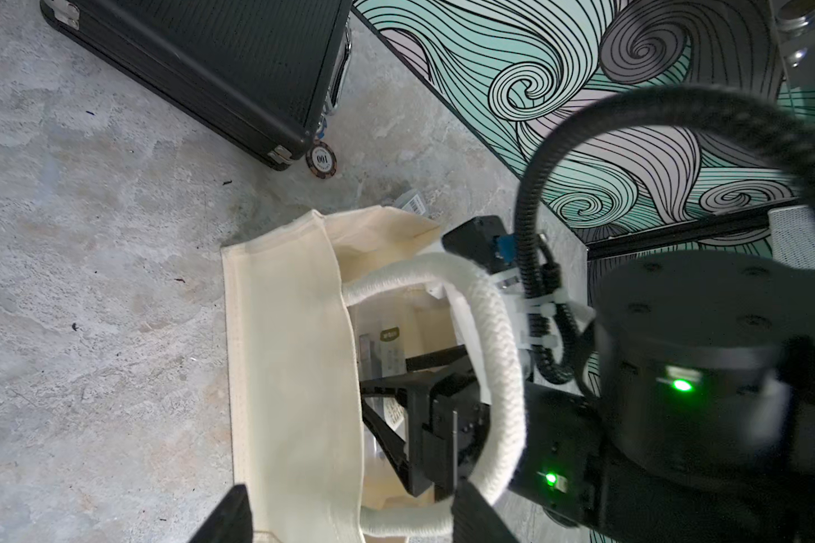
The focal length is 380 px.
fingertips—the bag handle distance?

About 8cm

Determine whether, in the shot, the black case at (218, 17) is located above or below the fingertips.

Above

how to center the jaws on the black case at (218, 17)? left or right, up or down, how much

11cm to the left / 13cm up

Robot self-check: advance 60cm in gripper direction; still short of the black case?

No

